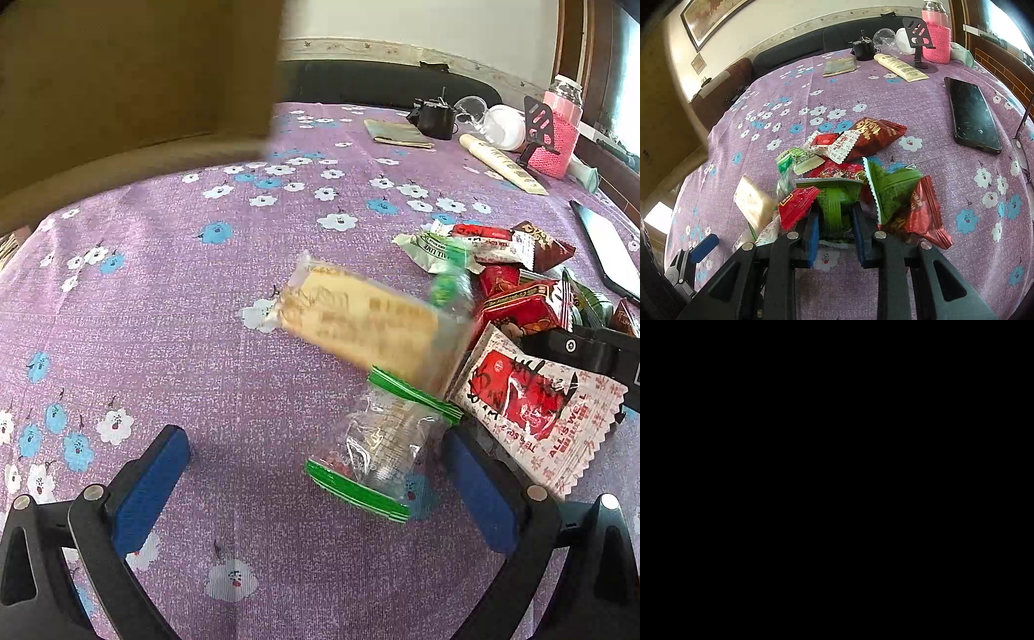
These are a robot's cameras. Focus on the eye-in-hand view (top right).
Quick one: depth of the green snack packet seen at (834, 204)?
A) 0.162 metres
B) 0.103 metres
B
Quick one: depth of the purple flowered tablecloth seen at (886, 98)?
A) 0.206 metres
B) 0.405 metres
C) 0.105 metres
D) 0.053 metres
A
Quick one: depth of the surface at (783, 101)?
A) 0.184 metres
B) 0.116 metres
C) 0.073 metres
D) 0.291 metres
D
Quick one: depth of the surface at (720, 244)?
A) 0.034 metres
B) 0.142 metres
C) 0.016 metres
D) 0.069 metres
B
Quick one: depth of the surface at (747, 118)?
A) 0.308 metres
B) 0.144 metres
A
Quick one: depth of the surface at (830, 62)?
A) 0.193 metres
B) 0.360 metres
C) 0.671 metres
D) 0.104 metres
B
